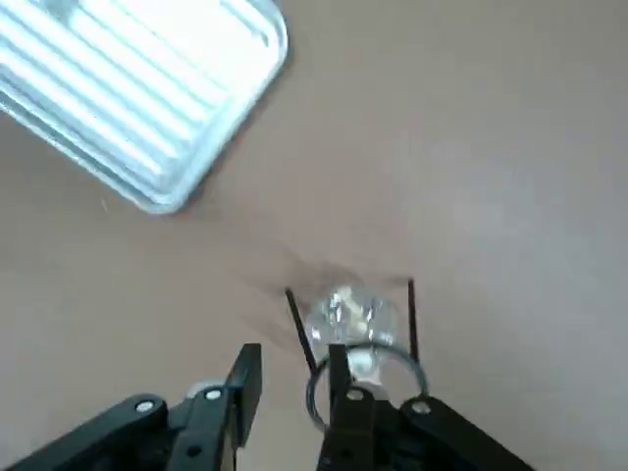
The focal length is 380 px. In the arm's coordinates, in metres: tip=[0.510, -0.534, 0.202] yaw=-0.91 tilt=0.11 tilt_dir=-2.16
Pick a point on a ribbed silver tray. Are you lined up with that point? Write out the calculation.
Ribbed silver tray: pixel (140, 87)
Going straight down, the gripper lands at: (302, 245)
Offset right in the picture ≈ -0.136 m
Offset up in the picture ≈ 0.140 m
Picture right, in the arm's axes = (cos(yaw), sin(yaw)) = (cos(-0.91), sin(-0.91)) = (0.614, -0.790)
Picture up, in the arm's axes = (-sin(yaw), cos(yaw)) = (0.790, 0.614)
Move = offset right × picture right + offset up × picture up = -0.136 × (0.614, -0.790) + 0.140 × (0.790, 0.614) = (0.027, 0.193) m
Target = tip + move = (0.510, -0.534) + (0.027, 0.193) = (0.537, -0.341) m
Distance to move = √(0.027² + 0.193²) = 0.195 m
Lined up (within 0.02 m)? 0.195 ≥ 0.02, so no
